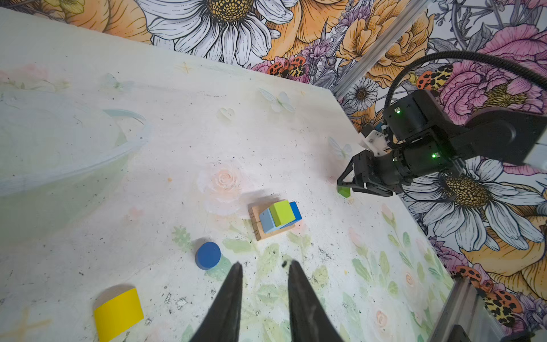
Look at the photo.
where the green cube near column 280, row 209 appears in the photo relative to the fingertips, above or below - above
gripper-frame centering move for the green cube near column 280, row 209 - right: 0.023 m; down: 0.095 m
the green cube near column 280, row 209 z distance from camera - 0.284 m
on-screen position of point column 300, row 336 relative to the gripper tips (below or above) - below
